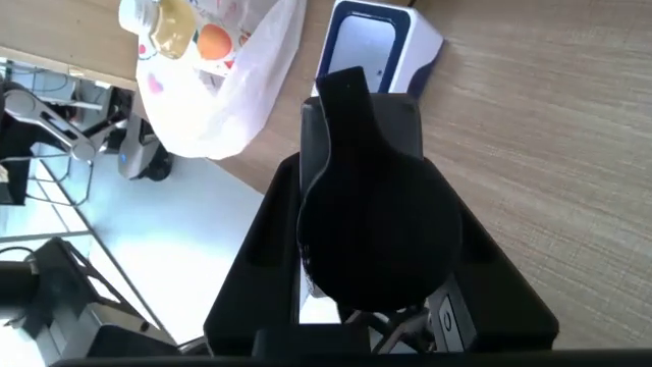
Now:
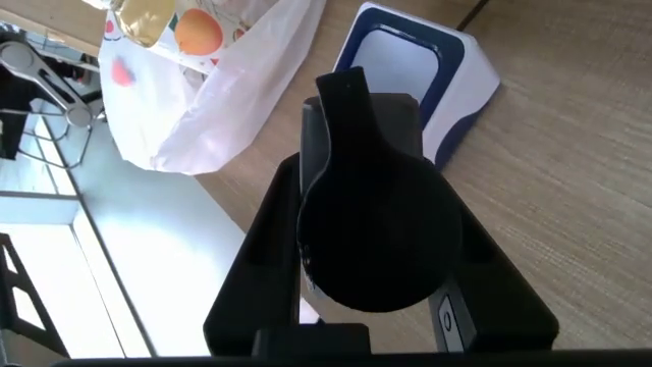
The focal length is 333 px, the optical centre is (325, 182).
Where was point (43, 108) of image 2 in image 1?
[42, 152]
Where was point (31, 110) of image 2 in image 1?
[32, 155]
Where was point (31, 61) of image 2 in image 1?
[33, 105]
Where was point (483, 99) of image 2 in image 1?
[433, 54]
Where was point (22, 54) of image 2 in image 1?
[24, 100]
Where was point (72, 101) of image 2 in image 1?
[75, 137]
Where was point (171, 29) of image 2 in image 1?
[194, 41]
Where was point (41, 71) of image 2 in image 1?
[42, 114]
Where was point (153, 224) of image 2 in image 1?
[168, 243]
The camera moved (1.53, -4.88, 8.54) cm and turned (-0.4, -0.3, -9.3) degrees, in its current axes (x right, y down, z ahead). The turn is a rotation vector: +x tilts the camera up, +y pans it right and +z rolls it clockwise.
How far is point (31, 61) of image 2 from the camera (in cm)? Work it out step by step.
In image 1: (33, 105)
Lens distortion: small
Without the rotation = (33, 105) rotated by (0.4, 0.3, 9.3) degrees = (52, 57)
Disparity in x = 52 - 31 = 21 px
Pixels from centre = 52 - 325 = -273 px
Depth = (focal length * move right - pixels from centre * move ahead) / disparity = (333 * 1.53 - (-273) * 8.54) / 21 = (509.49 - (-2331.42)) / 21 = 2840.91 / 21 = 135.3 cm
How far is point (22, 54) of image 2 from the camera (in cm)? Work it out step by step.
In image 1: (24, 100)
Lens distortion: small
Without the rotation = (24, 100) rotated by (0.4, 0.3, 9.3) degrees = (44, 51)
Disparity in x = 44 - 22 = 22 px
Pixels from centre = 44 - 325 = -281 px
Depth = (focal length * move right - pixels from centre * move ahead) / disparity = (333 * 1.53 - (-281) * 8.54) / 22 = (509.49 - (-2399.74)) / 22 = 2909.23 / 22 = 132.2 cm
